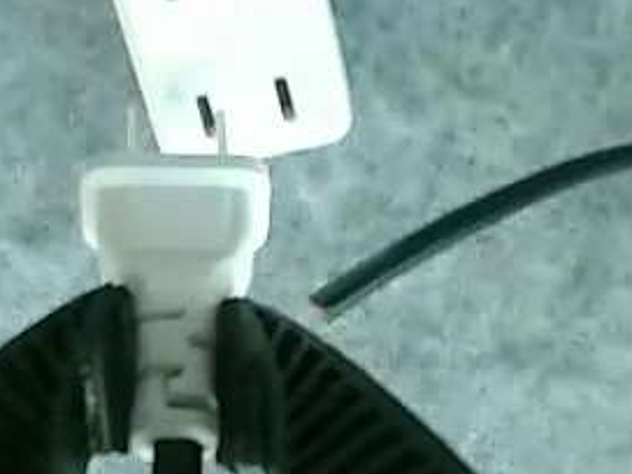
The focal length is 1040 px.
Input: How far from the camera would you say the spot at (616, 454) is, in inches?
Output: about 8.5 inches
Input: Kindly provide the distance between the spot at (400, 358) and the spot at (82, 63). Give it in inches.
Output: about 3.2 inches
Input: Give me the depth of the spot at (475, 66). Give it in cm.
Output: about 17.2 centimetres
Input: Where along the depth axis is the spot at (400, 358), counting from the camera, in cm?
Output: about 20.3 centimetres
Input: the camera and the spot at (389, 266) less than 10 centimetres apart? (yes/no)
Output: no
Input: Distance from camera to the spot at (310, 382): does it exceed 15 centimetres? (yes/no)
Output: no
